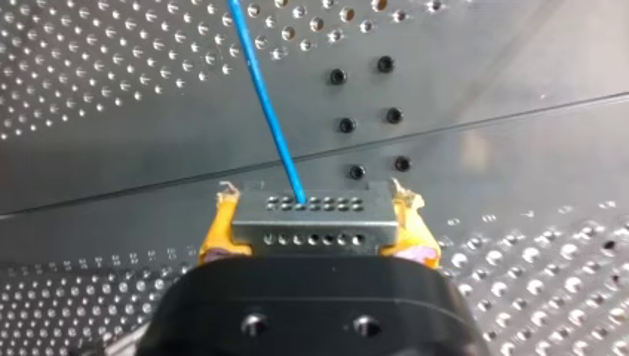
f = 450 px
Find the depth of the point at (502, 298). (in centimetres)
27.3 centimetres
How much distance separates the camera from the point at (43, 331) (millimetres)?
436 millimetres
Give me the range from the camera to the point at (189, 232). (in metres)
0.349 metres
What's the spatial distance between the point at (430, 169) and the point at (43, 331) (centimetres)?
40.2 centimetres
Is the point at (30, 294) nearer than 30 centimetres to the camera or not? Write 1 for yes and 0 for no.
0
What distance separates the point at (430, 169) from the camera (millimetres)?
273 millimetres
